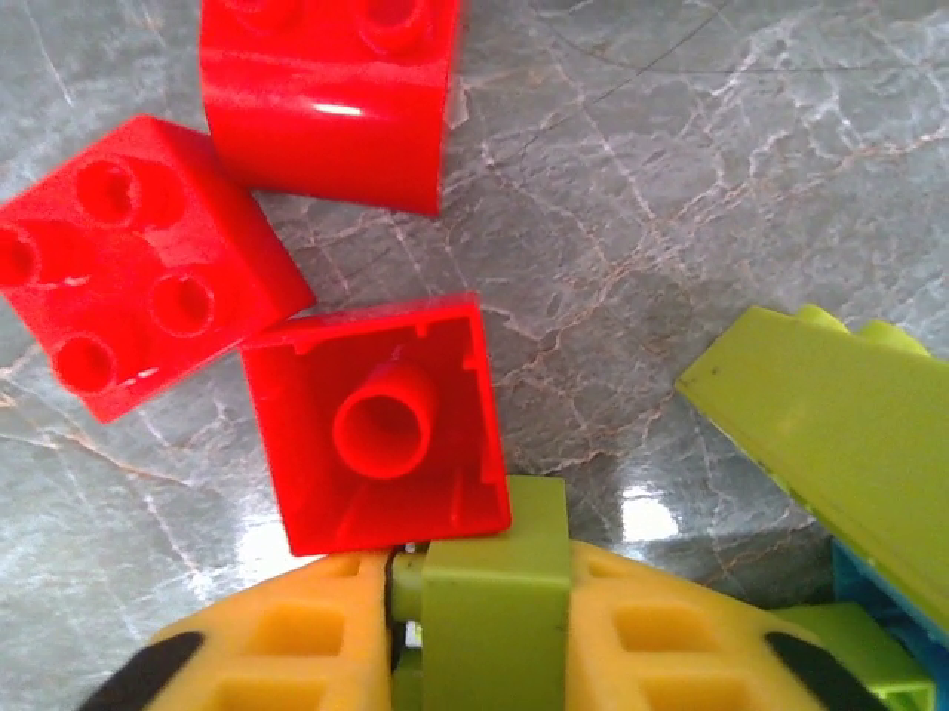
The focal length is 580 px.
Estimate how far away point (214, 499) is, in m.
0.105
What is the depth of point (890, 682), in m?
0.086
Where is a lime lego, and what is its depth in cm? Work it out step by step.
Pixel: (482, 578)
Endpoints: (387, 593), (570, 593)
Size in pixels = 570 - 387 = 183 px
Physical size ≈ 2.3 cm
Distance from the camera = focal length × physical size / size in pixels = 580 × 2.3 / 183 = 7.3 cm
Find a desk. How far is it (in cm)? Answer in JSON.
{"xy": [668, 178], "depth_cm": 9.3}
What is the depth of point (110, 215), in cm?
7.6
